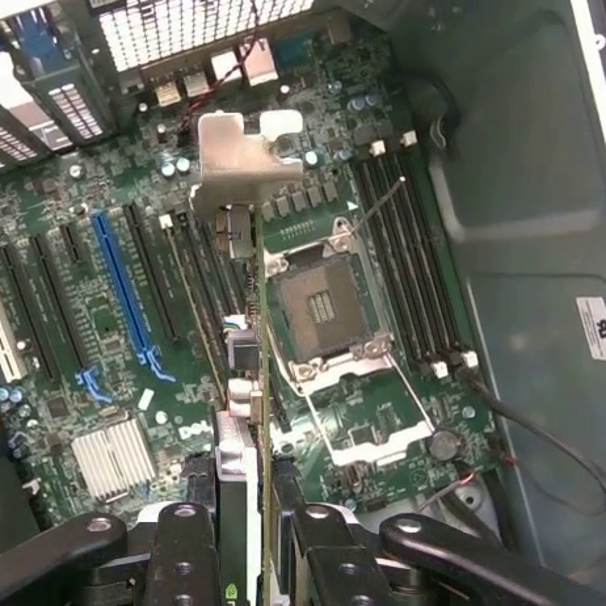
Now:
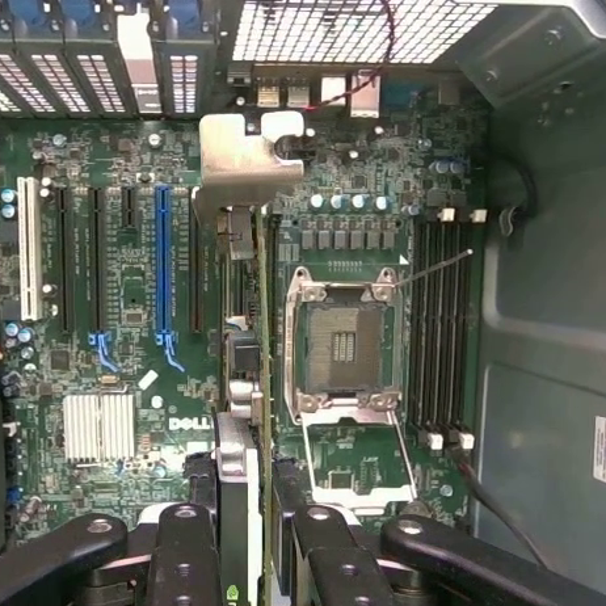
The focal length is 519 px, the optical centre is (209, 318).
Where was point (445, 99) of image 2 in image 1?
[337, 37]
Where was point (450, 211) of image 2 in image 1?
[380, 144]
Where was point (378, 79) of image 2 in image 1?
[264, 41]
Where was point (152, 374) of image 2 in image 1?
[148, 392]
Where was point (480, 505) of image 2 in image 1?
[504, 418]
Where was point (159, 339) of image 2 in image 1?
[141, 358]
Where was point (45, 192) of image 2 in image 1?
out of view
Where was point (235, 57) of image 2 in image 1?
[119, 68]
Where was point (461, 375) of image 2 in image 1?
[445, 297]
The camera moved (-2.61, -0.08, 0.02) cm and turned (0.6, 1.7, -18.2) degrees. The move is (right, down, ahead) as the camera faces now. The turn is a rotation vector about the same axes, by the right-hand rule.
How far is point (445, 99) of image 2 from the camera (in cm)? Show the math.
In image 1: (337, 37)
Lens distortion: small
With the camera's turn undone = (337, 37) rotated by (-0.6, -1.7, 18.2) degrees = (400, 97)
Disparity in x = 400 - 445 = -45 px
Pixels from centre = 400 - 209 = 191 px
Depth = (focal length × move right - pixels from centre × move ahead) / disparity = (519 × (-2.61) - 191 × 0.02) / (-45) = (-1354.59 - 3.82) / (-45) = -1358.41 / (-45) = 30.2 cm
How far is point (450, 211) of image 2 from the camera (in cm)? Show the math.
In image 1: (380, 144)
Lens distortion: small
With the camera's turn undone = (380, 144) rotated by (-0.6, -1.7, 18.2) degrees = (407, 211)
Disparity in x = 407 - 450 = -43 px
Pixels from centre = 407 - 209 = 198 px
Depth = (focal length × move right - pixels from centre × move ahead) / disparity = (519 × (-2.61) - 198 × 0.02) / (-43) = (-1354.59 - 3.96) / (-43) = -1358.55 / (-43) = 31.6 cm
